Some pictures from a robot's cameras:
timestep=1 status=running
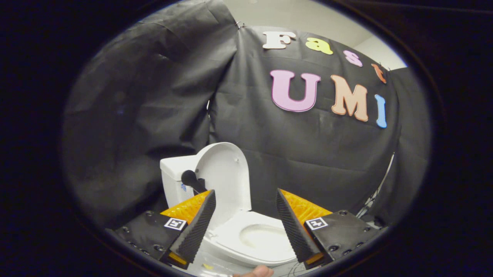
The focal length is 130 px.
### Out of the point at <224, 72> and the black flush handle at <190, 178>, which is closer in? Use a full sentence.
In the depth comparison of the point at <224, 72> and the black flush handle at <190, 178>, the closer one is the black flush handle at <190, 178>.

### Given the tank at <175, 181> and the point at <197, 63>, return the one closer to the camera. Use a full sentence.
The nearer to the camera, of the tank at <175, 181> and the point at <197, 63>, is the tank at <175, 181>.

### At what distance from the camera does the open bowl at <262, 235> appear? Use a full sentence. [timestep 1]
From where the picture was taken, the open bowl at <262, 235> is about 16.0in away.

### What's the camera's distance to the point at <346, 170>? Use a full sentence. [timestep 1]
From where the picture was taken, the point at <346, 170> is about 23.8in away.

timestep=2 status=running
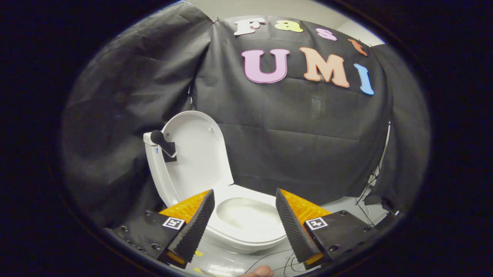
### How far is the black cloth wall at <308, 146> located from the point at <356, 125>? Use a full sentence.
The segment joining the black cloth wall at <308, 146> and the point at <356, 125> has a length of 14.6in.

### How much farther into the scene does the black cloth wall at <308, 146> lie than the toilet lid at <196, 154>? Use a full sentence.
The black cloth wall at <308, 146> is farther from the camera than the toilet lid at <196, 154> by 7.3in.

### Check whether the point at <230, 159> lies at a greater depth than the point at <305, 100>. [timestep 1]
no

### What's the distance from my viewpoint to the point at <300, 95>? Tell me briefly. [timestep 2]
Measured from the camera, the point at <300, 95> is 24.5in away.

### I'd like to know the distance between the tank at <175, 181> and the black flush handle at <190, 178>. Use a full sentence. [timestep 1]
Taking depth into account, the tank at <175, 181> and the black flush handle at <190, 178> are 3.0in apart.

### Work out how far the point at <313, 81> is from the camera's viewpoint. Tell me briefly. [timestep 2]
The point at <313, 81> sits 22.6in from the camera.

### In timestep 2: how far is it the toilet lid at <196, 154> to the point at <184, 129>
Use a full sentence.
The segment joining the toilet lid at <196, 154> and the point at <184, 129> has a length of 5.2in.

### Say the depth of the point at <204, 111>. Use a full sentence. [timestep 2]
Looking through the camera, the point at <204, 111> is about 30.1in away.

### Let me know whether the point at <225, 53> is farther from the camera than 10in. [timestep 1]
yes

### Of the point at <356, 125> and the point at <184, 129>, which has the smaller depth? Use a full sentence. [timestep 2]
Between the point at <356, 125> and the point at <184, 129>, the lens is nearest to the point at <184, 129>.

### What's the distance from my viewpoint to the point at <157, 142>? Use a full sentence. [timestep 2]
The distance between the lens and the point at <157, 142> is 11.6in.

